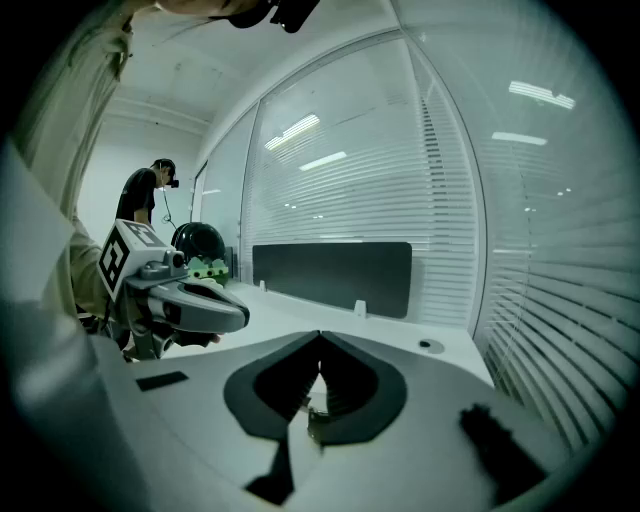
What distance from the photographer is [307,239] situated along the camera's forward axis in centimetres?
66.8

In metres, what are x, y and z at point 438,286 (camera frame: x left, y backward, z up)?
(-0.357, -0.385, -0.100)

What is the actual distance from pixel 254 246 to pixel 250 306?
40.1cm

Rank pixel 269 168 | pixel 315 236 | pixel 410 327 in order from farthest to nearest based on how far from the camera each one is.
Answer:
pixel 269 168
pixel 315 236
pixel 410 327

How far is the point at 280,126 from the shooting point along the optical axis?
779 millimetres

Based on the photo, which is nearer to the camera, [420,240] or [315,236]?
[420,240]

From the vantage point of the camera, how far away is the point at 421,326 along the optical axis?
38.5 cm

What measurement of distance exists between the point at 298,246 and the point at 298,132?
637 mm

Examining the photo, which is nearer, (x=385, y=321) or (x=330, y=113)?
(x=385, y=321)

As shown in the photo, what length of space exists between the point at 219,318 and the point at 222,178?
1.611 meters

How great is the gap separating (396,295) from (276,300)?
499mm

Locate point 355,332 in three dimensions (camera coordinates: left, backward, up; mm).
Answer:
(-98, -390, -222)

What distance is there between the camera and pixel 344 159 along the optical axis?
0.554 m

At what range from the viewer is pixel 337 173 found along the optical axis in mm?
576

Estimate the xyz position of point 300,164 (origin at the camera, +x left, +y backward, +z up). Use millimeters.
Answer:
(102, -692, 448)

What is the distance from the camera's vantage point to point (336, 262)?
537mm

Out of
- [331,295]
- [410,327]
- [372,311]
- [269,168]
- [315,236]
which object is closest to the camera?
[410,327]

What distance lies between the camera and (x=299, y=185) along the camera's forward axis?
694mm

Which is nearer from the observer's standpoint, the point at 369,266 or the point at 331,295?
the point at 369,266

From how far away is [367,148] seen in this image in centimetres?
49.9

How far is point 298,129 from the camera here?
692 mm

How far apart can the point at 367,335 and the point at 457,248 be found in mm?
364

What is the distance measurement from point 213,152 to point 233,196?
1.219 m
